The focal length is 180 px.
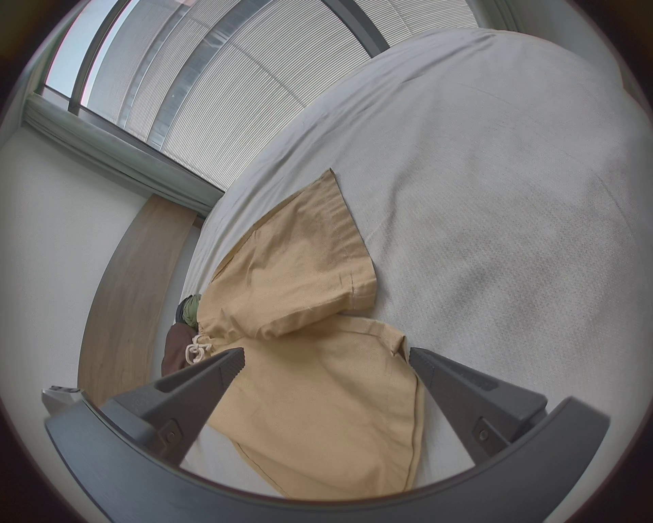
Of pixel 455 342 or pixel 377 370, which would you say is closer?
pixel 455 342

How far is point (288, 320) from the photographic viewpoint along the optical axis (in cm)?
14.2

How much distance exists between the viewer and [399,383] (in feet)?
0.341

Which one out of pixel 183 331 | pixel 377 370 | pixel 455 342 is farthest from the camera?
pixel 183 331

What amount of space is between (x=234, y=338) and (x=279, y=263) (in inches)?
6.03

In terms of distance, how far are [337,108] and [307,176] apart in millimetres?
294

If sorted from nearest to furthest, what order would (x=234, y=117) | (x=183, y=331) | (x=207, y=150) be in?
(x=183, y=331)
(x=234, y=117)
(x=207, y=150)

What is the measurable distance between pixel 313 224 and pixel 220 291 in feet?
0.841

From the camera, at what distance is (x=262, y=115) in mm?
840

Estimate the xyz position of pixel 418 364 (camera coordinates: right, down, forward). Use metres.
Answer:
(0.050, 0.056, 0.081)

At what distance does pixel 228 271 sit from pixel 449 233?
380 millimetres

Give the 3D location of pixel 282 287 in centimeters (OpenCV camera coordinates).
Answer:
(-4.7, 2.8, 18.8)

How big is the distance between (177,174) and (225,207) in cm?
57.9

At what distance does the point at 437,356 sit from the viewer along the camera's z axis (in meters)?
0.072

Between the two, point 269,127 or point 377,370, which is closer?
point 377,370

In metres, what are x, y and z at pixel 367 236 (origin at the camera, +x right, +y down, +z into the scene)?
(0.042, -0.026, 0.174)

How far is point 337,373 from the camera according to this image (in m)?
0.136

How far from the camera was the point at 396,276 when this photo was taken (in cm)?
14.0

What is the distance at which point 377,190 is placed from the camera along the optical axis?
0.190 m

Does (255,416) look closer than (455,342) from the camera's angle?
No

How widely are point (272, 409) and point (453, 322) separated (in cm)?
21.2

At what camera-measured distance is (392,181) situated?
17.9 centimetres

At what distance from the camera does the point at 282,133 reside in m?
0.724
